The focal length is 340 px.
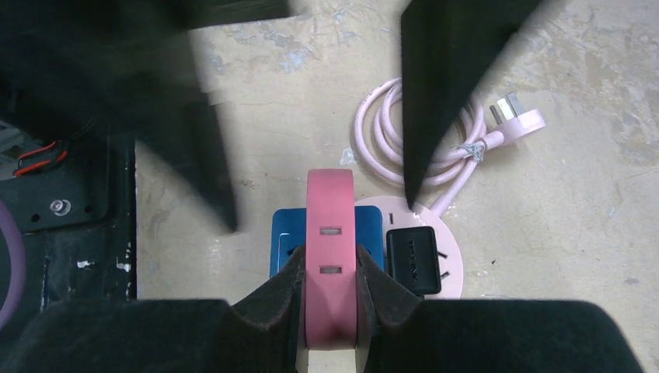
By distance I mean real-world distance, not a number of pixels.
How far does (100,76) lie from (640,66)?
41.3 centimetres

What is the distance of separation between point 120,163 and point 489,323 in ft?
1.04

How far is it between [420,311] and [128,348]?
0.093 feet

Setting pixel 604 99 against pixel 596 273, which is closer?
pixel 596 273

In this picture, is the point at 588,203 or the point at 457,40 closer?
the point at 457,40

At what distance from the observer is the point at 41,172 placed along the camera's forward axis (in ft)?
0.89

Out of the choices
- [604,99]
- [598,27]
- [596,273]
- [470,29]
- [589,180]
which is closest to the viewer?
[470,29]

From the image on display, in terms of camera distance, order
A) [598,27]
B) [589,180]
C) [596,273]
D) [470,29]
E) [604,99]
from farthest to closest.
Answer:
[598,27]
[604,99]
[589,180]
[596,273]
[470,29]

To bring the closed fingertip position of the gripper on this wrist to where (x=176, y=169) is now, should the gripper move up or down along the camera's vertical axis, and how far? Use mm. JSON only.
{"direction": "up", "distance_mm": 33}

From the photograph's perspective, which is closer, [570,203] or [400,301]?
[400,301]

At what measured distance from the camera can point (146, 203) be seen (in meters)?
0.27

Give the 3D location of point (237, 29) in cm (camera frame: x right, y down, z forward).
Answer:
(-9.4, -15.5, 32.0)

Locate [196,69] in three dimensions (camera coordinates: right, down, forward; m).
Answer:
(-0.044, -0.038, 0.106)

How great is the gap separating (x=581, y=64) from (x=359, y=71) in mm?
204

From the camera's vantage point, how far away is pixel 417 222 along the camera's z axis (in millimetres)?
258

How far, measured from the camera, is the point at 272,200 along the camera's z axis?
27.2 cm

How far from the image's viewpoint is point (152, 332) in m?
0.03

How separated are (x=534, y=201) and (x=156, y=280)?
0.993 feet

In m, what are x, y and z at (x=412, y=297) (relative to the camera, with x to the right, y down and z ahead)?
(0.019, 0.026, 0.083)

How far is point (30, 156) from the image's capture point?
0.898 feet

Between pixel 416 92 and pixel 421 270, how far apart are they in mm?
111

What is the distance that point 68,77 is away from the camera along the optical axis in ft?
0.23

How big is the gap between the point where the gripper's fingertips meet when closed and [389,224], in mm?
116

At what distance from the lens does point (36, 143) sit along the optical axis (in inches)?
10.86

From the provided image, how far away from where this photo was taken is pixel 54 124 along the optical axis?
255mm

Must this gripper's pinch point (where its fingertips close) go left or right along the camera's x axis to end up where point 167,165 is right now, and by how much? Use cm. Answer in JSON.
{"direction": "left", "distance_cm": 4.8}

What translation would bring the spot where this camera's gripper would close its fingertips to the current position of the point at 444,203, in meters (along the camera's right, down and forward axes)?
(0.088, -0.016, 0.117)
